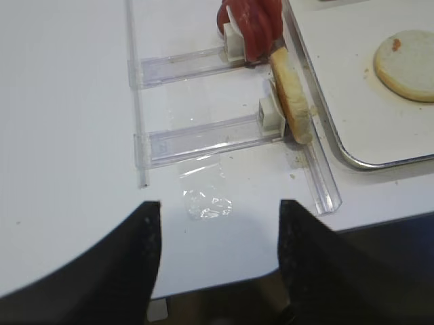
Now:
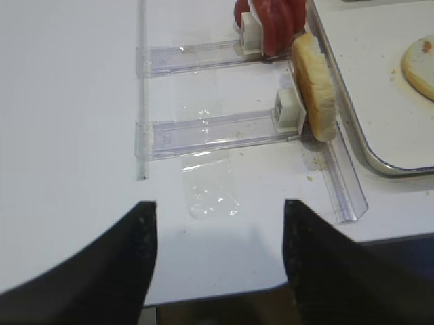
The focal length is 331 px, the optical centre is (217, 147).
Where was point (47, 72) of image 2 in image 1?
[47, 89]
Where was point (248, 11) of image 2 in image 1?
[229, 22]
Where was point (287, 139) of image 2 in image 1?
[271, 140]
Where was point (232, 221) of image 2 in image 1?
[226, 219]
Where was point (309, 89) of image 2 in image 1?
[285, 101]
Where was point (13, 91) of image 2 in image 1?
[18, 111]
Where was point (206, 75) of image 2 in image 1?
[195, 83]
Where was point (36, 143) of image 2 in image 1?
[45, 159]
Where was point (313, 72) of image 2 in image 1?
[288, 87]
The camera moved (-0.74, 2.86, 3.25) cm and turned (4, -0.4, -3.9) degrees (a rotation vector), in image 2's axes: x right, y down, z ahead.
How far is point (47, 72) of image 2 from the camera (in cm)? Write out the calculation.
Same point in image 1: (47, 89)
Lens distortion: small
Without the rotation = (47, 89) rotated by (-4, 0.4, 3.9) degrees = (55, 102)
Parallax in y = 102 - 72 = 30 px
Pixels from centre = 102 - 147 = -45 px
Depth = (focal length * move down - pixels from centre * move ahead) / parallax = (331 * 2.86 - (-45) * 3.25) / 30 = (946.66 - (-146.25)) / 30 = 1092.91 / 30 = 36.4 cm
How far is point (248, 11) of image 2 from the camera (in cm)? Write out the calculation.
Same point in image 1: (229, 22)
Lens distortion: small
Without the rotation = (229, 22) rotated by (-4, 0.4, 3.9) degrees = (239, 49)
Parallax in y = 49 - 11 = 38 px
Pixels from centre = 49 - 147 = -98 px
Depth = (focal length * move down - pixels from centre * move ahead) / parallax = (331 * 2.86 - (-98) * 3.25) / 38 = (946.66 - (-318.5)) / 38 = 1265.16 / 38 = 33.3 cm
